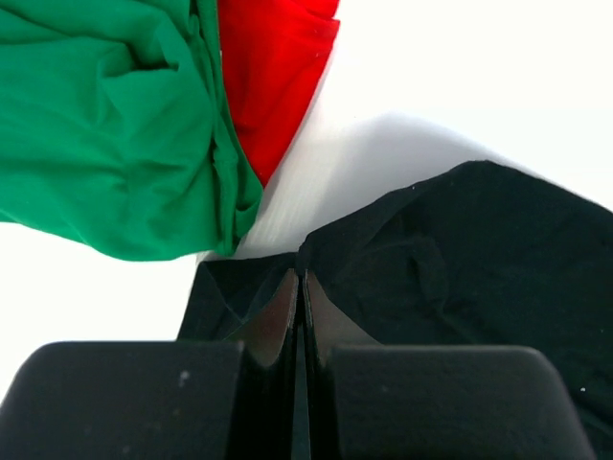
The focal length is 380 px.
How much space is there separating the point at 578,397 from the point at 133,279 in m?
0.433

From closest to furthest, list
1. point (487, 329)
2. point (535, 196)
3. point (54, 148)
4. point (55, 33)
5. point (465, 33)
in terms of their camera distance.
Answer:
point (55, 33)
point (54, 148)
point (465, 33)
point (535, 196)
point (487, 329)

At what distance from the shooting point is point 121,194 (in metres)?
0.248

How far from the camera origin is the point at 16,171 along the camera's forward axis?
0.770 feet

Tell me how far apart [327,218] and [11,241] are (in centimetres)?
25.0

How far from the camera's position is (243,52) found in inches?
9.10

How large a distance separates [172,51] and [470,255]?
274mm

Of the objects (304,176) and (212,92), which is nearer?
(212,92)

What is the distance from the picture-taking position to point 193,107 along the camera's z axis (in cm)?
20.2

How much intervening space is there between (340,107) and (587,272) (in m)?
0.267

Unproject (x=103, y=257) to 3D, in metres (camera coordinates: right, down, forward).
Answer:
(-0.165, 0.020, 0.303)

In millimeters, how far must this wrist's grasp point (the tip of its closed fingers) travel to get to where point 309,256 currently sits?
159

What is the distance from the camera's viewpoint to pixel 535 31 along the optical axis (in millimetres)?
283

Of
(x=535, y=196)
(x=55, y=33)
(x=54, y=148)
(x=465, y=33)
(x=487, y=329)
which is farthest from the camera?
(x=487, y=329)

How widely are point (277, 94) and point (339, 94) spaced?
0.190 ft

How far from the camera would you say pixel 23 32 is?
0.635ft

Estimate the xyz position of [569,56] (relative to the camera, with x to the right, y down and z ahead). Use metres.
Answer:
(0.205, -0.137, 0.290)

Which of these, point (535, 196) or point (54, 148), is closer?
point (54, 148)

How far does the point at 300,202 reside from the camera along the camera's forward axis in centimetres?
30.4

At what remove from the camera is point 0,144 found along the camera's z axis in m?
0.231

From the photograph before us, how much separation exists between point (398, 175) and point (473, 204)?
6.5cm

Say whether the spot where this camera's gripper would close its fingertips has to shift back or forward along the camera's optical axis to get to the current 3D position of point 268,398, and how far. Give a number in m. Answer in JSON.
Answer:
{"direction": "back", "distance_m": 0.097}

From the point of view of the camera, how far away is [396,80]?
0.933ft

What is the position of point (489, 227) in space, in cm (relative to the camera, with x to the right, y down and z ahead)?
(15.4, -0.4, 31.5)

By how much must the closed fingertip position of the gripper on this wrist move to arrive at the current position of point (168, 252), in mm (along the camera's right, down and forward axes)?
(-87, -5, 95)

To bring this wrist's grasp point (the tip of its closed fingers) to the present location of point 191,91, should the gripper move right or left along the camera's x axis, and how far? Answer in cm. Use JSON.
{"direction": "left", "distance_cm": 5.6}

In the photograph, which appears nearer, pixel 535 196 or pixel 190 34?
pixel 190 34
